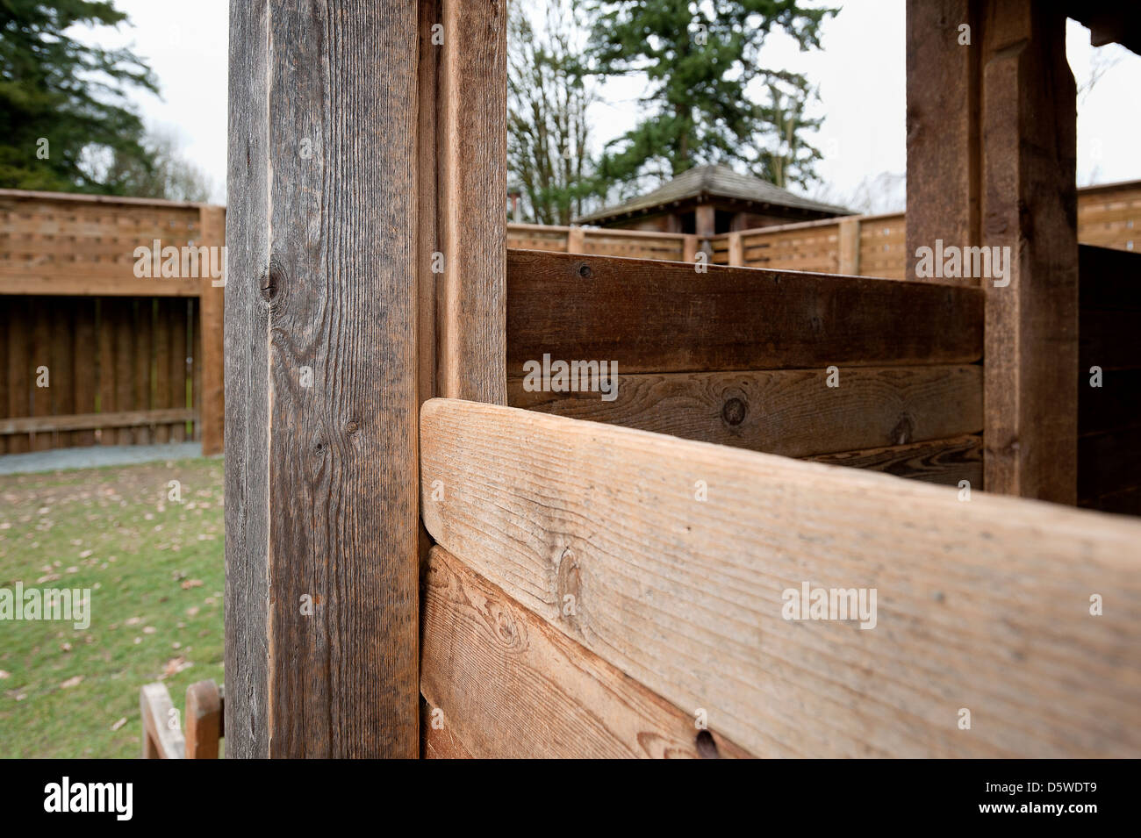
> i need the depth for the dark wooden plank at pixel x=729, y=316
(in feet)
6.6 ft
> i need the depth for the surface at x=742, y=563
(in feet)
4.0 ft
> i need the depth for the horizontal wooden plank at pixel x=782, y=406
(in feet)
6.9 ft
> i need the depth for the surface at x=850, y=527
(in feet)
3.8 ft
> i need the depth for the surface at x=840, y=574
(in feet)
3.8 ft
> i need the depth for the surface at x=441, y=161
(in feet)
5.6 ft
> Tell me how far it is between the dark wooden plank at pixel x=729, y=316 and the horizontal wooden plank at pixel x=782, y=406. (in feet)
0.9 ft
